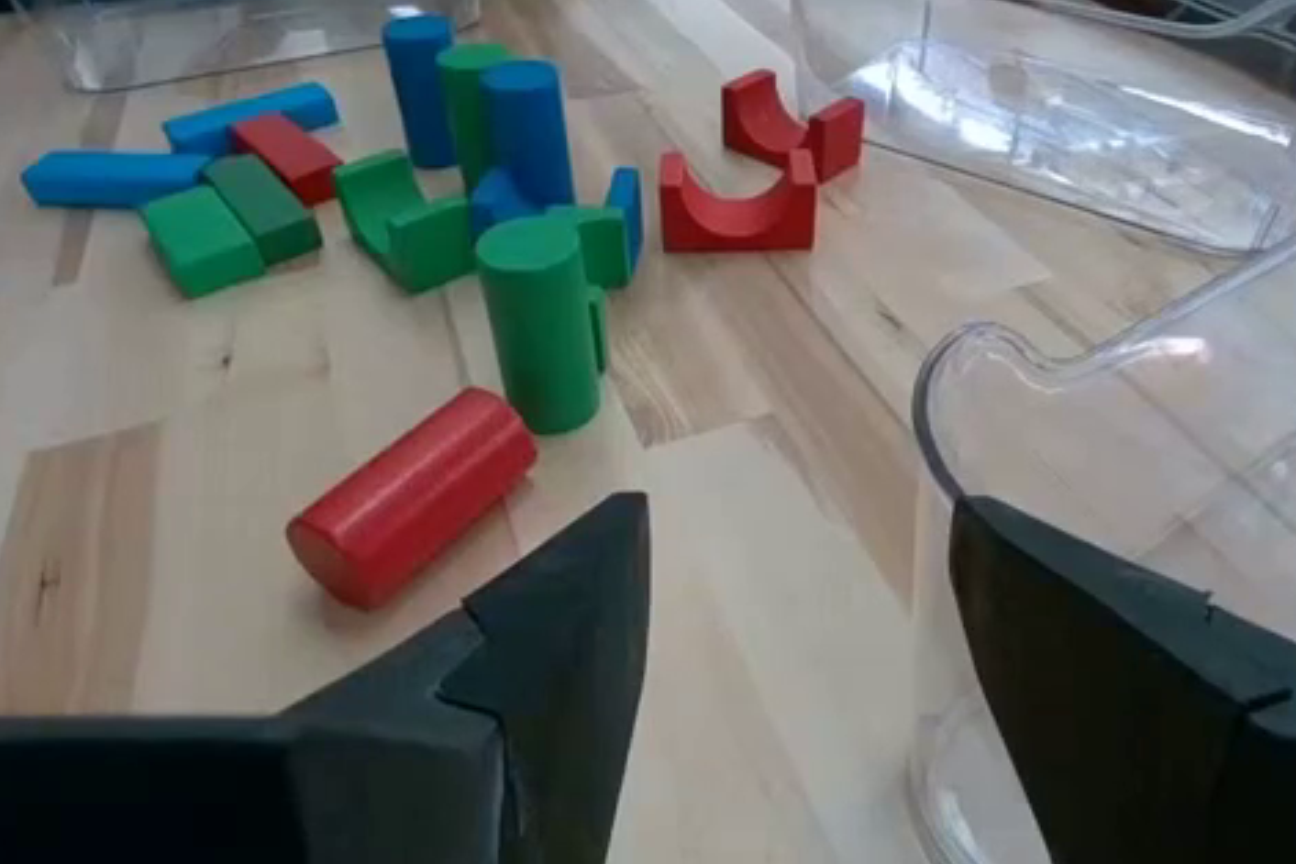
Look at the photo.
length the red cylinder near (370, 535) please 0.065 m or so.
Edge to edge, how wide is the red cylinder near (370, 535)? It measures about 0.030 m.
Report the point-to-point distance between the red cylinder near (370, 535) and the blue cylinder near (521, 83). It comes to 0.189 m.
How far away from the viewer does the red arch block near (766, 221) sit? The red arch block near (766, 221) sits about 0.354 m away.
